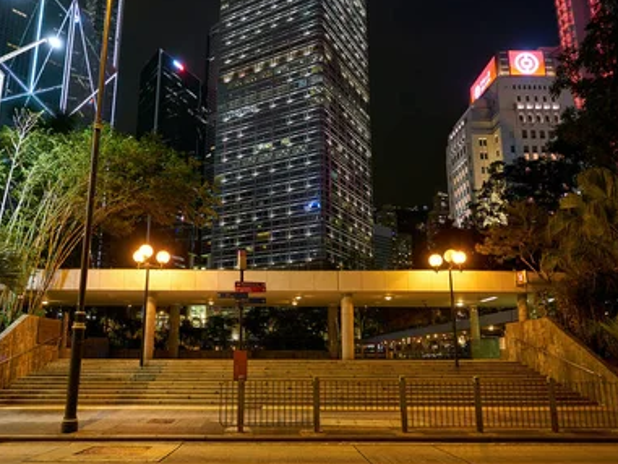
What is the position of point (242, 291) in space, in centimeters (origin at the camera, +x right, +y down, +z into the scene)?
(-221, 196, 1712)

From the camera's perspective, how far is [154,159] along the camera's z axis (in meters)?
23.9

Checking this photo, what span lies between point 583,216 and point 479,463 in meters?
12.3

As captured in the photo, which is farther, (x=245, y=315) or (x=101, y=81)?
(x=245, y=315)

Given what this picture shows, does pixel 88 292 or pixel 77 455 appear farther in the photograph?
pixel 88 292

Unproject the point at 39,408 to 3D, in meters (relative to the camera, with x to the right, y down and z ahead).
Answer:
(-8.13, 5.32, 15.31)

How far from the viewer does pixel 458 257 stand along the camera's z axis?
2323 cm

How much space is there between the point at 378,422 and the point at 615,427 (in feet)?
18.0

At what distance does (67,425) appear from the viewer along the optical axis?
1072 cm

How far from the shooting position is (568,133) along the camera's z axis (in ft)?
85.1

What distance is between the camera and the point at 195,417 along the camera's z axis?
13481 mm

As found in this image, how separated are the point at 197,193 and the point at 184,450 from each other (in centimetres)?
1776

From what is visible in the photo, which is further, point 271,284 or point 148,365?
point 271,284

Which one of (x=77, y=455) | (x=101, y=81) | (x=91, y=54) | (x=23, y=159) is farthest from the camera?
(x=91, y=54)

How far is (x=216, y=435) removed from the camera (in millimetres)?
10548

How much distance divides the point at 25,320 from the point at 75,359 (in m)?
10.2

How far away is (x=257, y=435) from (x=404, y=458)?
3.41 metres

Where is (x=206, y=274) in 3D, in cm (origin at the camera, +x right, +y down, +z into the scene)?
(-524, 221, 2642)

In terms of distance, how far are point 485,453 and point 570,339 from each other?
1171cm

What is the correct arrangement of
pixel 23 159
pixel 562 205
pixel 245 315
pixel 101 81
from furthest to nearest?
1. pixel 245 315
2. pixel 23 159
3. pixel 562 205
4. pixel 101 81

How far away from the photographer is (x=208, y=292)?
26.9m

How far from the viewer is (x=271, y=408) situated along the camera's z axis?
570 inches

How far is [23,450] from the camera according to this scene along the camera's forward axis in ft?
29.2
